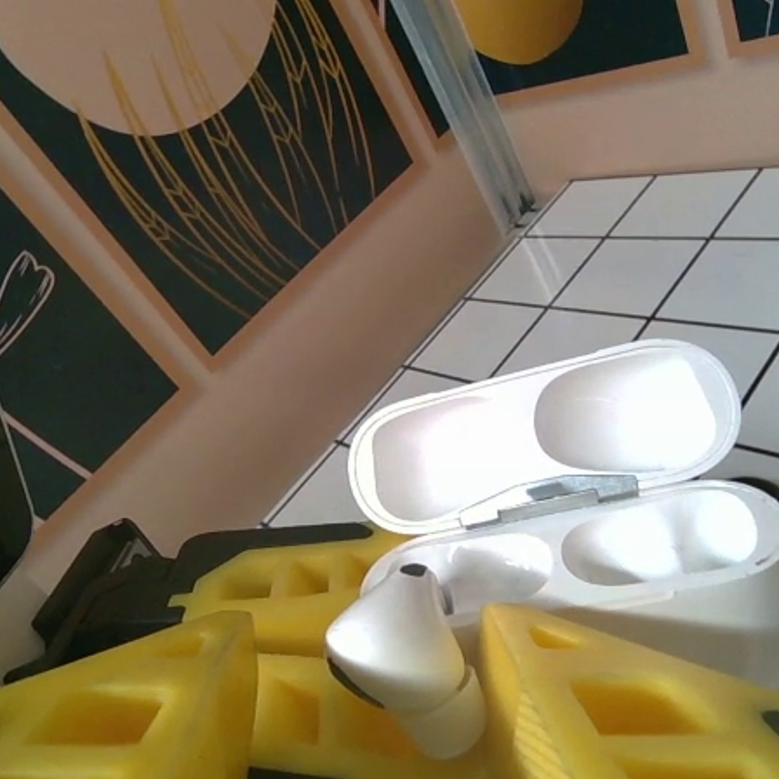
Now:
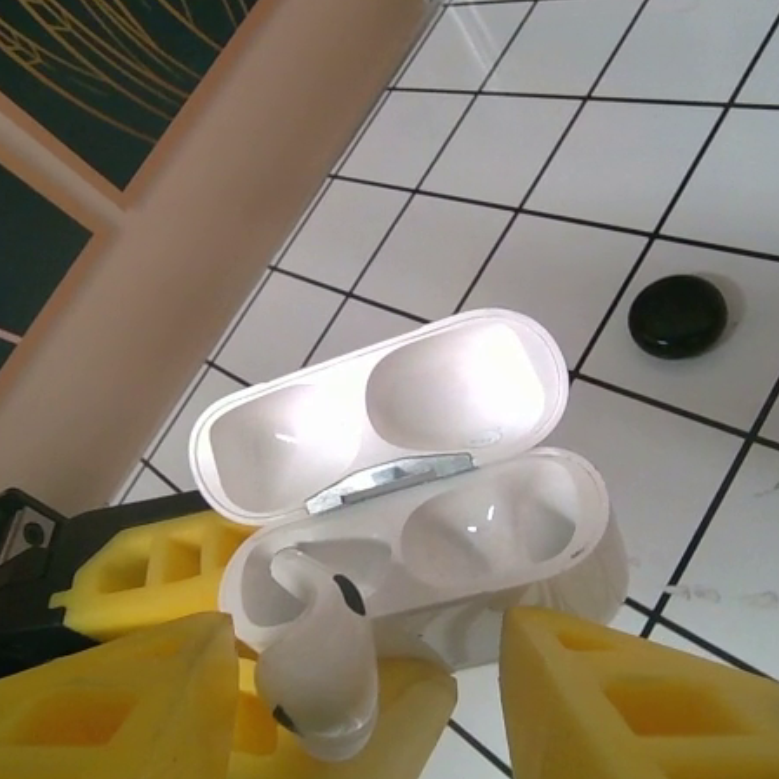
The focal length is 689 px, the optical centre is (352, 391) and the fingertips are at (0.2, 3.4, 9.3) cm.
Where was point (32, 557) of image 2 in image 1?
[151, 564]
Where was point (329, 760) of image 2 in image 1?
[442, 757]
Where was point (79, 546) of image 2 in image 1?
[202, 559]
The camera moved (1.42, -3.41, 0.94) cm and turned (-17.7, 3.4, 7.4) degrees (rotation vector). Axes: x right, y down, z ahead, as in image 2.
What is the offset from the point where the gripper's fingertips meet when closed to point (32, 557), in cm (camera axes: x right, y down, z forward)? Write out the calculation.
Match in image 1: (151, 564)
Lens distortion: small
Without the rotation = (151, 564) rotated by (17.7, -3.4, -7.4) degrees = (123, 376)
Shift in y = 376 - 557 = -181 px
Pixels from centre = 376 - 391 = -15 px
Depth = (focal length * move down - pixels from centre * move ahead) / shift = (689 * (-3.41) - (-15) * 0.94) / (-181) = (-2349.49 - (-14.1)) / (-181) = -2335.39 / (-181) = 12.9 cm
Right of the camera = (x - centre x) * depth / focal length = (32 - 352) * 12.9 / 689 = -6.0 cm
Down from the camera = (y - centre y) * depth / focal length = (557 - 391) * 12.9 / 689 = 3.1 cm
Offset = (right, down, depth) - fingertips = (-6.0, 3.1, 12.9) - (0.2, 3.4, 9.3) = (-6.2, -0.3, 3.6) cm
Between the fingers? no
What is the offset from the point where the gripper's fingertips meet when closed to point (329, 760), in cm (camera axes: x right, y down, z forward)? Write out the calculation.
Match in image 1: (442, 757)
Lens distortion: small
Without the rotation = (442, 757) rotated by (17.7, -3.4, -7.4) degrees = (422, 505)
Shift in y = 505 - 760 = -255 px
Pixels from centre = 505 - 391 = 114 px
Depth = (focal length * move down - pixels from centre * move ahead) / shift = (689 * (-3.41) - 114 * 0.94) / (-255) = (-2349.49 - 107.16) / (-255) = -2456.65 / (-255) = 9.6 cm
Right of the camera = (x - centre x) * depth / focal length = (329 - 352) * 9.6 / 689 = -0.3 cm
Down from the camera = (y - centre y) * depth / focal length = (760 - 391) * 9.6 / 689 = 5.1 cm
Offset = (right, down, depth) - fingertips = (-0.3, 5.1, 9.6) - (0.2, 3.4, 9.3) = (-0.5, 1.7, 0.3) cm
Between the fingers? maybe
